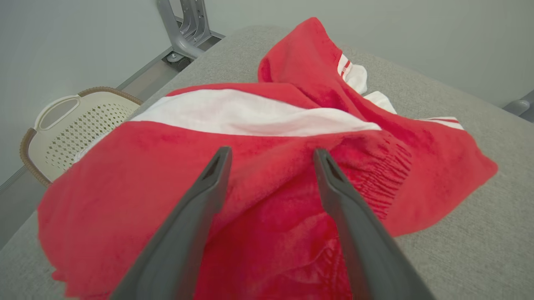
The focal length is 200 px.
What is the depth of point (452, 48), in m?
0.42
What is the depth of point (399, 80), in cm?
23.5
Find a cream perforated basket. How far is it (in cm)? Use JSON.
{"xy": [104, 105], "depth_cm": 51.0}
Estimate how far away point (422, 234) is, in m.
0.14
